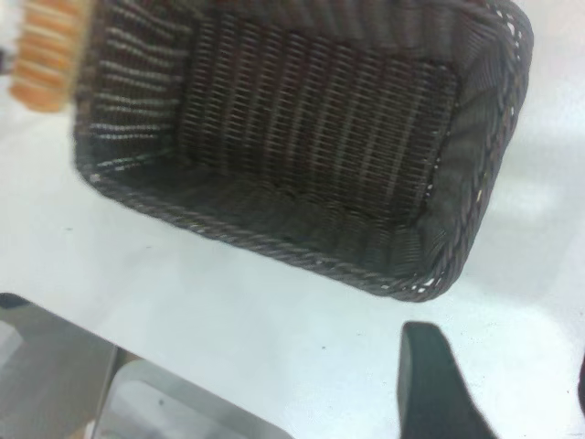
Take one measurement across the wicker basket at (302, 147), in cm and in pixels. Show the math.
True span ~ 28.1 cm
Edges: (74, 151), (505, 151)
Apparent span = 505 - 74 = 431 px
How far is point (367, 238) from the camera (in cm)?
40.8
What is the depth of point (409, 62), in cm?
41.7
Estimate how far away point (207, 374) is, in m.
0.521
